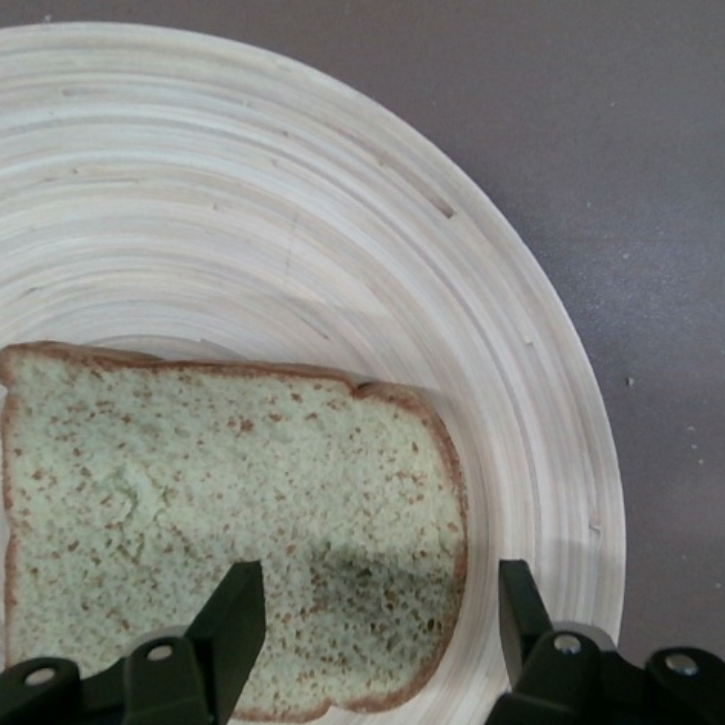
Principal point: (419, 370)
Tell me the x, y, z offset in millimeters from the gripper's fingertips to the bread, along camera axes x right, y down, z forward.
(-69, -29, 15)

